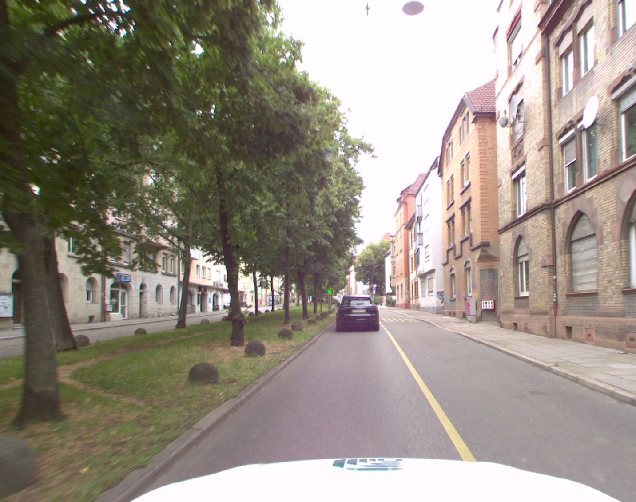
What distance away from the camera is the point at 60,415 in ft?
16.8

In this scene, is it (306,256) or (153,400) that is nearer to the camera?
(153,400)

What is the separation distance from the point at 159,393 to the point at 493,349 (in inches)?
370

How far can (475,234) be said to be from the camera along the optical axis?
2386 centimetres

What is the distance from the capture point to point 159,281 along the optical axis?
41566mm

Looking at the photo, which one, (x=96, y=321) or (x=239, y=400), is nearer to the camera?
(x=239, y=400)

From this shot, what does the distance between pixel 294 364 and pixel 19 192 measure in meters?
6.38

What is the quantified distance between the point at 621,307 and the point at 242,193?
1034 centimetres

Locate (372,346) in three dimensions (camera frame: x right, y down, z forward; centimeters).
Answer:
(175, 292, 1296)

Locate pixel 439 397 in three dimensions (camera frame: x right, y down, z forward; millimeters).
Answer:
(1851, 2185, 6189)

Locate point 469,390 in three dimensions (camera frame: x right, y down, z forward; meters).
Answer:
(2.49, 2.25, 6.61)

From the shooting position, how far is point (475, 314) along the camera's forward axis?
76.3 ft

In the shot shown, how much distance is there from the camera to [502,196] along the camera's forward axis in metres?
19.4

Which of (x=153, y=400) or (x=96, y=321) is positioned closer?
(x=153, y=400)

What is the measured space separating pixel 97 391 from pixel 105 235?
2.35 meters

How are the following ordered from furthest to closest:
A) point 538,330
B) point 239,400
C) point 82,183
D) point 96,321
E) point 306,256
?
point 96,321, point 306,256, point 538,330, point 82,183, point 239,400

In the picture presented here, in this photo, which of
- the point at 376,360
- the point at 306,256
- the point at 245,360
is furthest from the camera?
the point at 306,256

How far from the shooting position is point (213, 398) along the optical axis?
6.09 metres

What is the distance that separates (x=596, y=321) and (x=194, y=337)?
12.6 metres

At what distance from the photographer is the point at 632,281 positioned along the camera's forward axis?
402 inches

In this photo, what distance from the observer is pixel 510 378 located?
7.65m

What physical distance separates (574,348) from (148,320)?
32.2 m

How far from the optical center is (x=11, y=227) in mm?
5425
